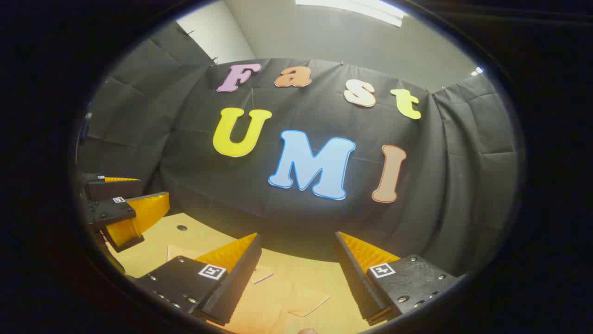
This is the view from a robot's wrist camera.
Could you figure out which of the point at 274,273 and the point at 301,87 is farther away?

point at 301,87

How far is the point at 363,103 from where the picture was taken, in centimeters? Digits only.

63.4

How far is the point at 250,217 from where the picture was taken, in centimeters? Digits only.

59.8

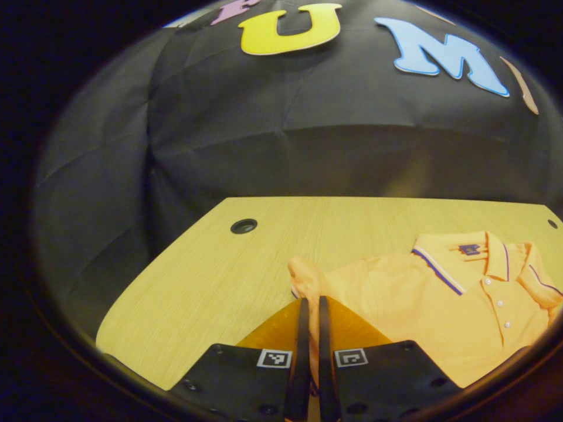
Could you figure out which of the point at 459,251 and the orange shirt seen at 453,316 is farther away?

point at 459,251

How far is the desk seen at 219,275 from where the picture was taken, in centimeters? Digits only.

25.4

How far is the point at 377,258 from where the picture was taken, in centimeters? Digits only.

21.6

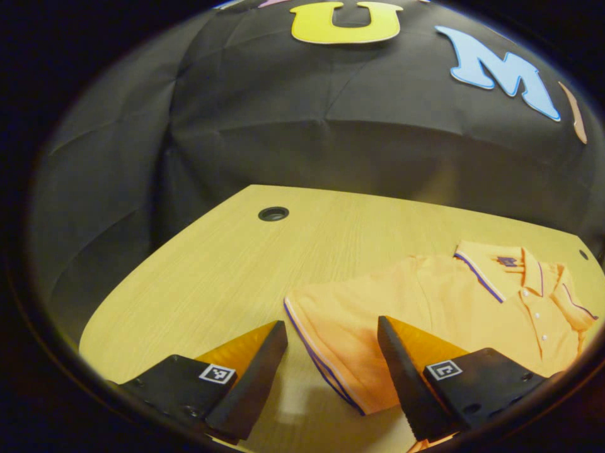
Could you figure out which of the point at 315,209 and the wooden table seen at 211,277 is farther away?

point at 315,209

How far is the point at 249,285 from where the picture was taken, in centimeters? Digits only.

21.5

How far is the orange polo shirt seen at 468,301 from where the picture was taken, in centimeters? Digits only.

15.3

